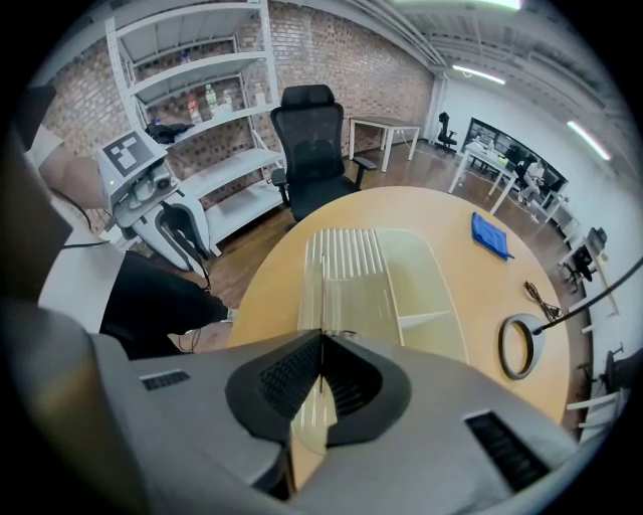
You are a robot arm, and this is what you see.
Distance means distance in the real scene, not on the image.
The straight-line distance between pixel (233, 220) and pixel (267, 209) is 0.329 metres.
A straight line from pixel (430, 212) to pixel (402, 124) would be 2.402 metres long.
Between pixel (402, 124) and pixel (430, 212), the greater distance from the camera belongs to pixel (402, 124).
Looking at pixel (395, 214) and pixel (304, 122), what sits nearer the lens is pixel (395, 214).
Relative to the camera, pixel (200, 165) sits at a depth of 1.127 metres.
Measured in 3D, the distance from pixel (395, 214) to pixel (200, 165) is 1.762 metres.
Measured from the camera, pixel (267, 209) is 1.343 metres away.
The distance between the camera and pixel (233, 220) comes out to 1.238 metres.
